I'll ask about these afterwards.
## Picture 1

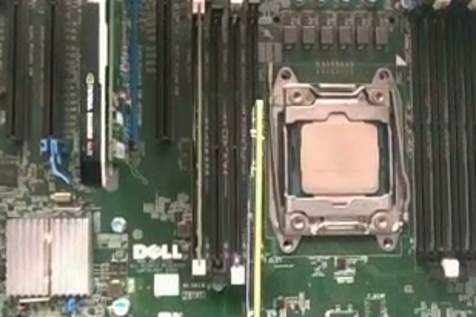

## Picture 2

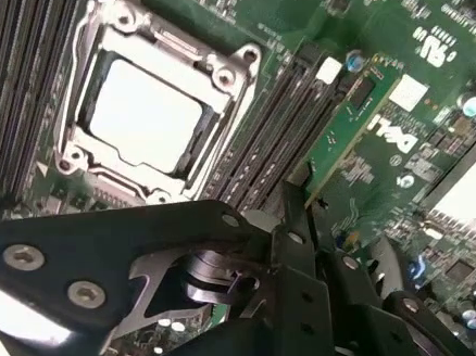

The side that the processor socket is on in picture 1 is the right.
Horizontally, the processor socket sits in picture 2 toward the left.
